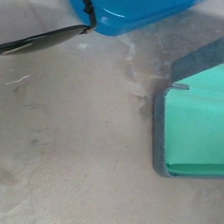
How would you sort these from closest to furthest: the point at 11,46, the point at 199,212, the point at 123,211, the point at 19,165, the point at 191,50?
the point at 11,46
the point at 19,165
the point at 123,211
the point at 199,212
the point at 191,50

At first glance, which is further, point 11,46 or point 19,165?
point 19,165

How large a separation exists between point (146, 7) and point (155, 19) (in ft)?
0.08

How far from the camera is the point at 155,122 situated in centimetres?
23.2

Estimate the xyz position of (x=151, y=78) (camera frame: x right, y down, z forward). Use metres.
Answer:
(0.030, -0.026, 0.242)

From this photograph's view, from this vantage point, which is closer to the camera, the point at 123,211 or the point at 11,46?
the point at 11,46

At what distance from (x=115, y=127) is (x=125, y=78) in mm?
38

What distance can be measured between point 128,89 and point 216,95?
0.239 ft

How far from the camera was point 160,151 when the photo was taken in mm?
222

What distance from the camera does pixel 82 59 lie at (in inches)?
8.70

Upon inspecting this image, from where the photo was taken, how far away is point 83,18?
0.21 metres

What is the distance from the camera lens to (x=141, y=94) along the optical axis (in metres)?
0.24

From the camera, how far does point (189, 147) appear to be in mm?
243

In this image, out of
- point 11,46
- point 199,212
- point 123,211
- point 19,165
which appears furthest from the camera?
point 199,212

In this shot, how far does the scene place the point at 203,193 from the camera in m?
0.24

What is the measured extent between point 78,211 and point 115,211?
1.09 inches

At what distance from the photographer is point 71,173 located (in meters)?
0.20

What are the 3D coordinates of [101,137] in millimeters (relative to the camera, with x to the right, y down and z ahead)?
(-7, 18, 216)

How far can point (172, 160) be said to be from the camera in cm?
23.3

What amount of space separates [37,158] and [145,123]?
8.4cm

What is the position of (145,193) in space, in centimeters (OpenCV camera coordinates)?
(2.4, 6.0, 22.2)

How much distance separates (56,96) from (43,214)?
0.257 feet

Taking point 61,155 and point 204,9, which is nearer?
point 61,155
